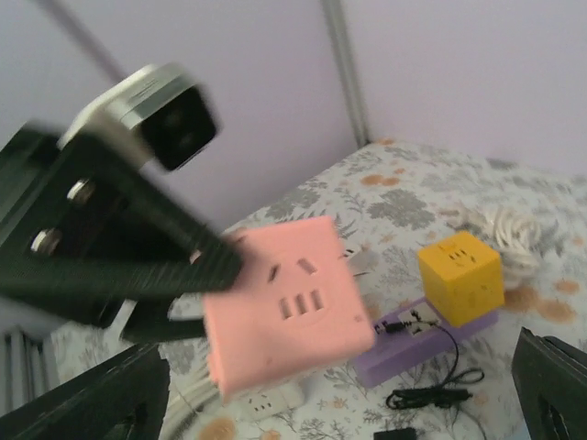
Operator: When pixel columns are numbered from the left, which object has the smaller column index, the cube at (284, 302) or the purple strip at (429, 336)?
Robot: the cube
Operator: If a divider were set up midway between the purple strip at (429, 336) and the cube at (284, 302), which compartment would the cube at (284, 302) end up in, from the camera's view: right or left?
Robot: left
Operator: If depth keying removed only the more distant of the purple strip at (429, 336) and the cube at (284, 302), would the cube at (284, 302) stay in the picture?
Robot: yes
Operator: Suppose someone stood far beyond both objects, looking straight back toward the camera. Which would be nearer to them, the purple strip at (429, 336) or the cube at (284, 302)?
Robot: the purple strip
